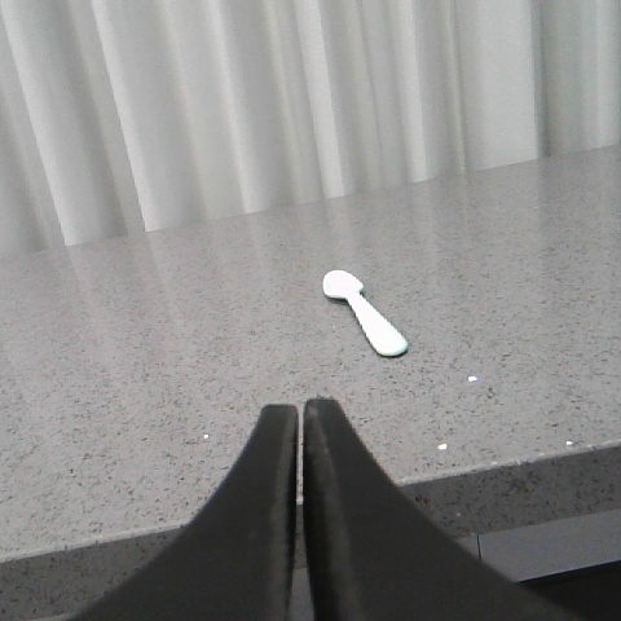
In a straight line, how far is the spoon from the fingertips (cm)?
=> 43.2
